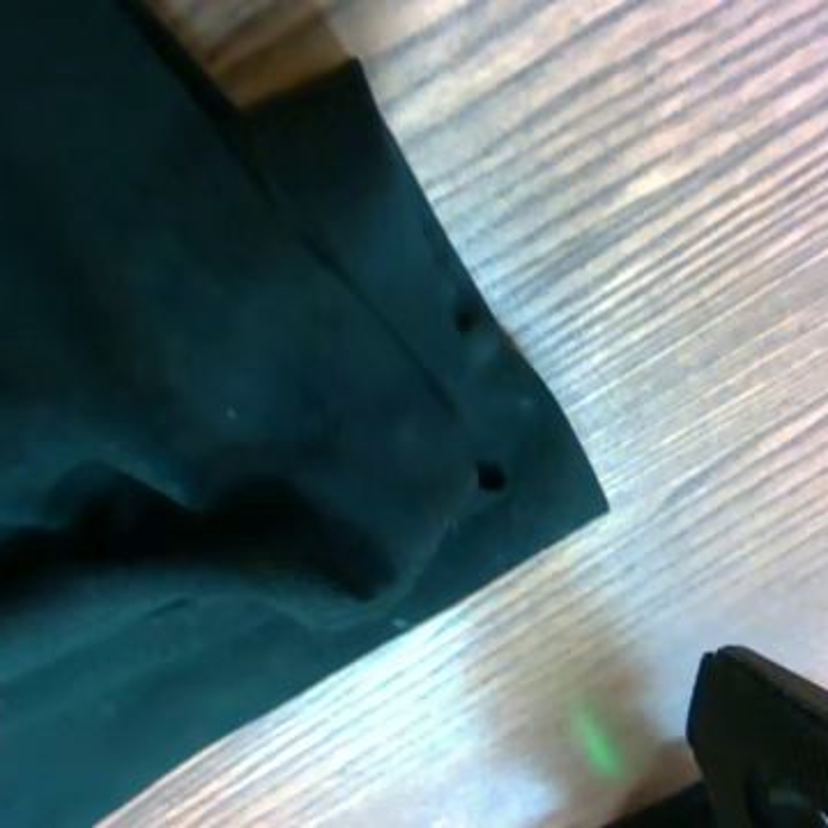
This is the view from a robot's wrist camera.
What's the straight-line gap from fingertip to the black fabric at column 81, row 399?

I'd put it at 0.085 m.

